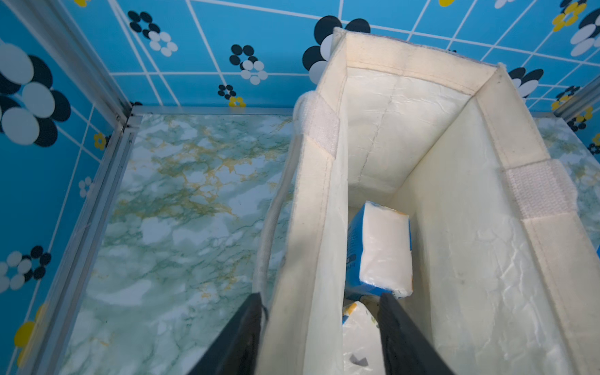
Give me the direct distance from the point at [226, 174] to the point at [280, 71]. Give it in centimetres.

23.7

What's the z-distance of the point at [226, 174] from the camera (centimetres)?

43.7

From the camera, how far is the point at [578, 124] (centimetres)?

62.2

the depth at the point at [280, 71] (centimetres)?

48.5

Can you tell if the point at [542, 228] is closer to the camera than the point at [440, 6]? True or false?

true

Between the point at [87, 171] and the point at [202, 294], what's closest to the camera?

point at [202, 294]

